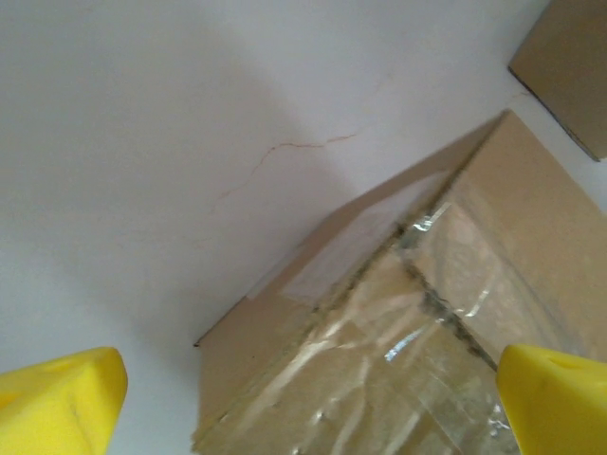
**Question:** lateral/vertical alignment correction for the cardboard at pixel (560, 62)
No need to be exact.
**Answer:** 216 mm to the right; 63 mm up.

**Question:** Is the gripper going to be short of the cardboard at pixel (560, 62) even after moving 500 mm in the direction it points? Yes or no?
**Answer:** No.

